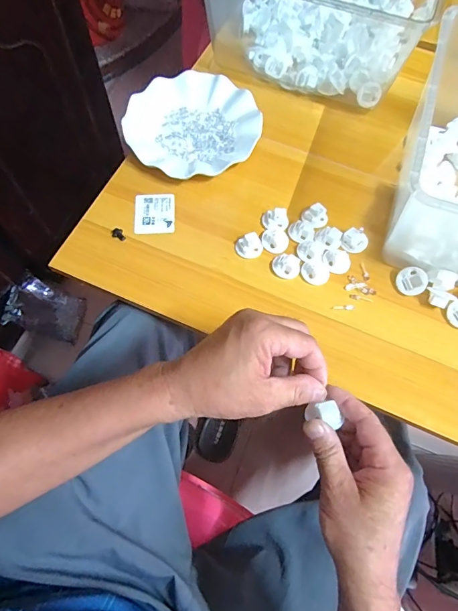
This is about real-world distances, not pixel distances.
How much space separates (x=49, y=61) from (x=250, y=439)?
80.5 cm

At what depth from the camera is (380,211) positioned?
50.3 centimetres

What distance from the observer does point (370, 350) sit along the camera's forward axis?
0.432 m

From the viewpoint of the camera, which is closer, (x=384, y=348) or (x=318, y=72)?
(x=384, y=348)

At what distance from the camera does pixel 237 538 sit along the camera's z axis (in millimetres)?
480

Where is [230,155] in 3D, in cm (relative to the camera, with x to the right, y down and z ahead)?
(0.1, -20.1, 52.0)

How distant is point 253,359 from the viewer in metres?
0.285

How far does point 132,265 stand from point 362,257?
27.8 centimetres

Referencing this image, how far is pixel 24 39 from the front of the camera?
0.597 metres

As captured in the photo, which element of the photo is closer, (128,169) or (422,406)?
(422,406)

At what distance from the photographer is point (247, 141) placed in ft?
1.720

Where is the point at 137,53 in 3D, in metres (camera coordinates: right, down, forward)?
(-0.306, -0.844, 1.298)

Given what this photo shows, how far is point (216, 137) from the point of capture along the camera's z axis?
1.753 feet

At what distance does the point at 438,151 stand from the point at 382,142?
4.07 inches

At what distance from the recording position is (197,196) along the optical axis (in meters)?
0.507

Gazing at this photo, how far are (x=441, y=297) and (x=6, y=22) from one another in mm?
698

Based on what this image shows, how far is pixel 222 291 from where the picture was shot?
1.495 feet

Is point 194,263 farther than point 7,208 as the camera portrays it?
No

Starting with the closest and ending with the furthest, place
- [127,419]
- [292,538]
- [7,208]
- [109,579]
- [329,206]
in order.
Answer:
[127,419]
[109,579]
[292,538]
[329,206]
[7,208]

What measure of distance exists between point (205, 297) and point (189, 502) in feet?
0.970

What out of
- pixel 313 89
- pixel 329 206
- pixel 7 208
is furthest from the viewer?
pixel 7 208

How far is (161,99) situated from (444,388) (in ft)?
1.715

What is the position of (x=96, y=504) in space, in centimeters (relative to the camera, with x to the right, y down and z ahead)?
(-13.9, 20.8, 40.7)
